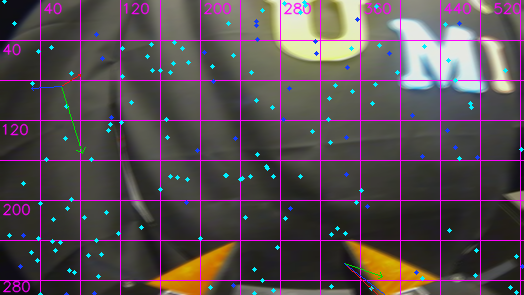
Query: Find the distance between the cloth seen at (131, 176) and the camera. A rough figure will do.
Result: 555 millimeters
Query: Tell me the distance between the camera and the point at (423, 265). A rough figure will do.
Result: 617 millimeters
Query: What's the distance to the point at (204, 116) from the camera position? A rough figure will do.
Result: 572 millimeters
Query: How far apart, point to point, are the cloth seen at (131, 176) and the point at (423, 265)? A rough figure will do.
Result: 1208 millimeters
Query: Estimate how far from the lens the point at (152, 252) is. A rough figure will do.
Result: 516 millimeters
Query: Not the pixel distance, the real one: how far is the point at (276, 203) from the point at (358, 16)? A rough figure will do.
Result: 729 millimeters
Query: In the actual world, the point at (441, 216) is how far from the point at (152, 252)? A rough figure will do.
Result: 1029 millimeters
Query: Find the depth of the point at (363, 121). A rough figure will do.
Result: 572 millimeters
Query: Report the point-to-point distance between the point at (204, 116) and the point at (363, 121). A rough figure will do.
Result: 449 millimeters
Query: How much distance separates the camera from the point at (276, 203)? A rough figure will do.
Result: 635 millimeters
